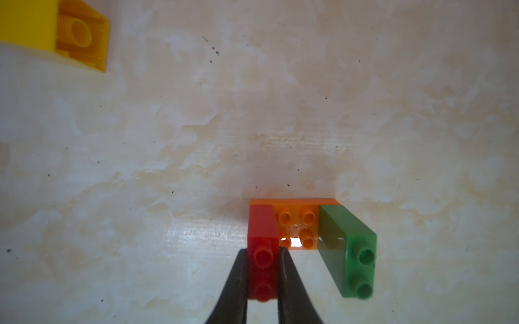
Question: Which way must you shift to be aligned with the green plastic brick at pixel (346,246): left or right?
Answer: right

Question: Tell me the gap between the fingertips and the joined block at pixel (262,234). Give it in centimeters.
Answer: 2.0

